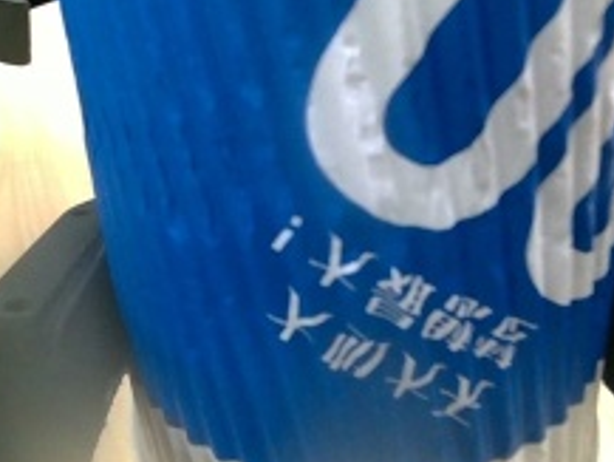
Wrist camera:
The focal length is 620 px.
Q: What is the depth value of point <35, 15>? In centimeters, please. Number only.
A: 49.0
Q: What depth does the camera see the single blue-and-white cup at <349, 177> at? In centimeters, please. Number only.
A: 5.2
Q: Say the depth of point <383, 97>. In centimeters, please. Number only.
A: 4.9
Q: Could you tell me how far apart the single blue-and-white cup at <349, 177> and point <383, 97> really are? In centimeters, please. Number only.
A: 0.7
Q: Point <193, 355> is less than 15 centimeters from camera, true? Answer yes or no.
A: Yes
Q: What's the camera's distance to point <380, 1>? In centimeters, please. Number only.
A: 4.6
Q: Depth reading at point <190, 384>? In centimeters, please. Number only.
A: 6.7
Q: Point <80, 355> is less than 4 centimeters from camera, true? Answer yes or no.
A: No
